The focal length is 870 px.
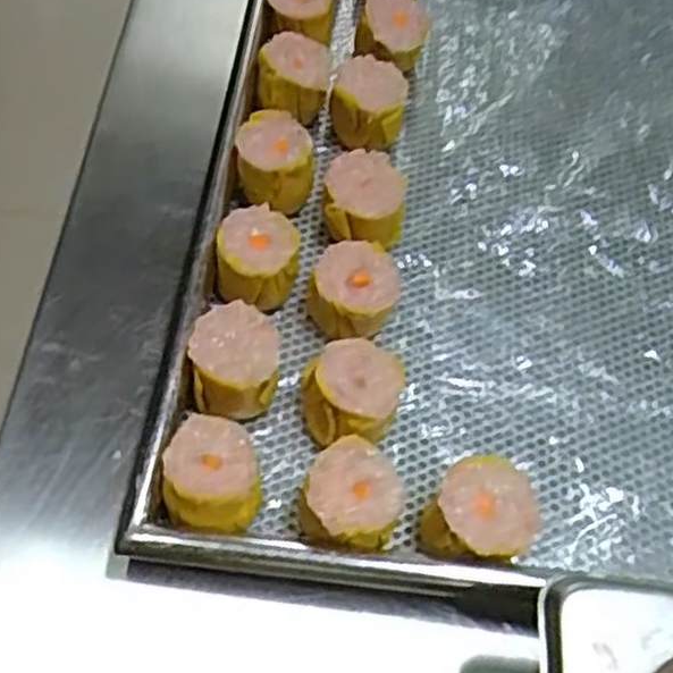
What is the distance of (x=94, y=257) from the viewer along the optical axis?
393mm

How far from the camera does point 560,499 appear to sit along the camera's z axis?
344 mm

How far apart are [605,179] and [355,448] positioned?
0.686 feet

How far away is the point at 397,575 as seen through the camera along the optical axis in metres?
0.30

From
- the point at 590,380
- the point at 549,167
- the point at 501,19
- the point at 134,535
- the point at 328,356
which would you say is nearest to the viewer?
the point at 134,535

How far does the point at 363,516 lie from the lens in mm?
300

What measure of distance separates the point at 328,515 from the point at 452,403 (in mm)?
90

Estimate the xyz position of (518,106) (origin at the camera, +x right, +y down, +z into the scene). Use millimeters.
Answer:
(93, -118, 445)

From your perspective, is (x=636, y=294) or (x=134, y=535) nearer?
(x=134, y=535)

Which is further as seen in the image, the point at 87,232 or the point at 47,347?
the point at 87,232

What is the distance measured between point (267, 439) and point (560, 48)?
0.28 metres

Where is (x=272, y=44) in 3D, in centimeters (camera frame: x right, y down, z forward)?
(-3.0, -14.0, 41.2)

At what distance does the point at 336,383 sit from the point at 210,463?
5.6cm

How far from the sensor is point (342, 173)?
0.38m

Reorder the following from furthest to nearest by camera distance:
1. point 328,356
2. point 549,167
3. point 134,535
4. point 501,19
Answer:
1. point 501,19
2. point 549,167
3. point 328,356
4. point 134,535

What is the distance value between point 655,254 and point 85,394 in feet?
0.88

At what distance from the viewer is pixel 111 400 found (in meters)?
0.35

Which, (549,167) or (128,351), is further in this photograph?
(549,167)

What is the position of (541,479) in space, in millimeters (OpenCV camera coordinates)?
(81, 56, 349)

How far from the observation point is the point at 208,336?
330 mm

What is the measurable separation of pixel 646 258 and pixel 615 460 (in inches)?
4.30

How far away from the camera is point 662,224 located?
0.42 m

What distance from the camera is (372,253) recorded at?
360mm
